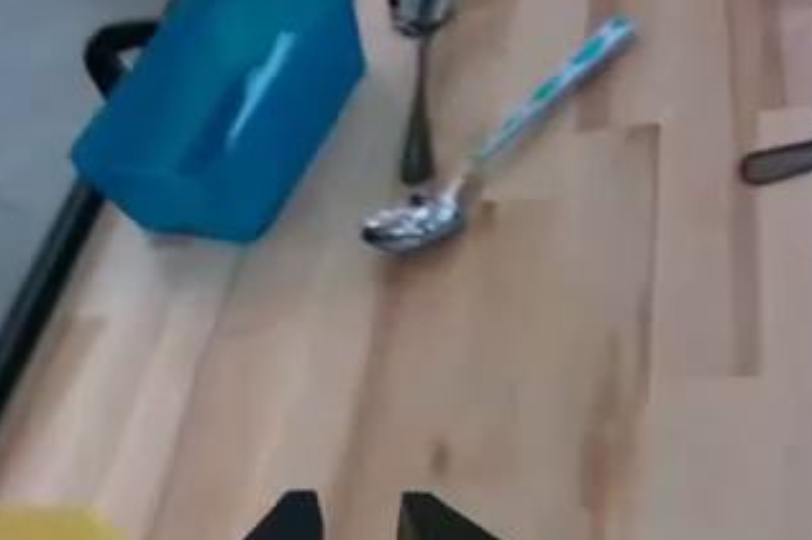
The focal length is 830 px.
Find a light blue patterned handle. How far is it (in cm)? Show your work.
Position in the image: (616, 37)
Opposite edges: (483, 160), (629, 23)
Apparent span = sqrt((629 - 483)^2 + (160 - 23)^2) = 200 px
Actual span: about 11.1 cm
Distance = focal length * actual span / apparent span = 830 * 11.1 / 200 = 46.1 cm
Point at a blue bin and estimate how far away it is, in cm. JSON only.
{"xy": [206, 134], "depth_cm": 58.3}
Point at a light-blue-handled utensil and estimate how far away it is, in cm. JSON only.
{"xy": [416, 223], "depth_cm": 43.4}
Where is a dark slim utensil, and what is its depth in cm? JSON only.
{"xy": [774, 165], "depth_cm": 38.4}
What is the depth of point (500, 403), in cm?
37.5
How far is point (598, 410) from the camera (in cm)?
35.5
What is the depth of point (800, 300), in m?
0.34
